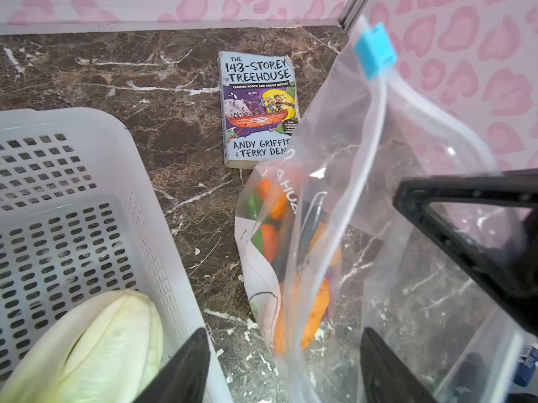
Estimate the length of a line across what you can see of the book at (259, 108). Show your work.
Real span ≈ 13.0 cm
Edge pixels: (222, 110), (298, 106)
Span in the image = sqrt((298 - 222)^2 + (110 - 106)^2) = 76 px
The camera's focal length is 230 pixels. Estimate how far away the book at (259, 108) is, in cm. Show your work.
Depth = focal length * real span / span in the image = 230 * 13.0 / 76 = 39.3 cm
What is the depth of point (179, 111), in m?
0.359
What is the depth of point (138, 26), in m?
0.384
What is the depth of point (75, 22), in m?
0.352
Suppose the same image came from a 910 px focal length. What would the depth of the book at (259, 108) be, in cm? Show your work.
Depth = focal length * real span / span in the image = 910 * 13.0 / 76 = 155.7 cm
